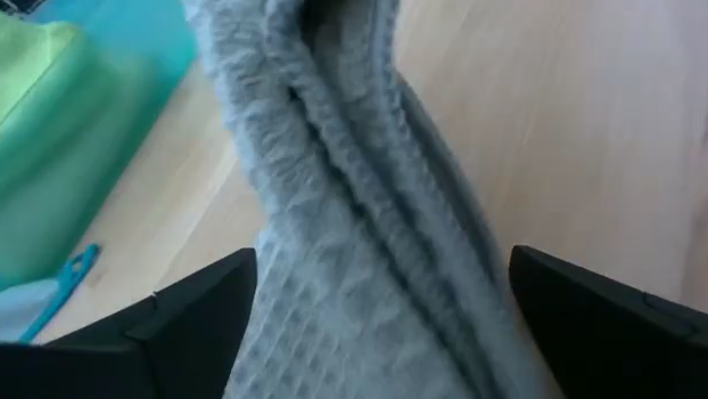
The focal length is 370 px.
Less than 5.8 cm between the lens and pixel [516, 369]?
nope
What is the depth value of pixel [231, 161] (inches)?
7.8 in
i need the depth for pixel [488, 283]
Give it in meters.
0.106 m
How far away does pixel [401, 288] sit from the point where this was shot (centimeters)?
10.6 cm
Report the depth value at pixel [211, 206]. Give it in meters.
0.187 m
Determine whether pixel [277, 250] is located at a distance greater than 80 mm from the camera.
yep
